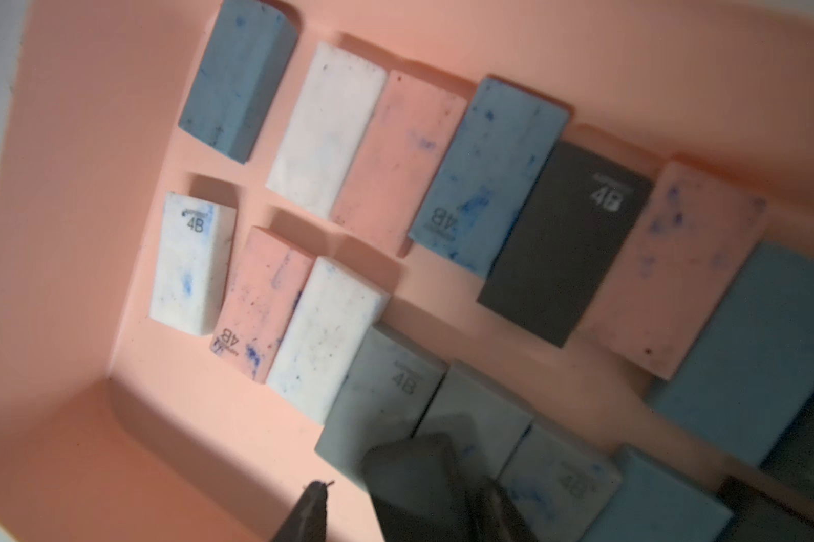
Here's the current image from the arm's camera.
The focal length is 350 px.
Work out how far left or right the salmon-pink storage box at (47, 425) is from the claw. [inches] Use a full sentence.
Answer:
Relative to the jaws, the side-to-side position of the salmon-pink storage box at (47, 425) is 5.3 inches left.
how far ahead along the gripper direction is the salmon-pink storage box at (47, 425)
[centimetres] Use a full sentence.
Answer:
Projected onto the approach axis, the distance from the fingertips to the salmon-pink storage box at (47, 425) comes to 3.3 centimetres.
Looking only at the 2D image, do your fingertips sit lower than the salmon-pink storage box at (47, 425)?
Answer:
Yes.
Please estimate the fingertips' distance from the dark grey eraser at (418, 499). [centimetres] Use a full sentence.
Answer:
From the end effector fingertips to the dark grey eraser at (418, 499) it is 0.8 centimetres.
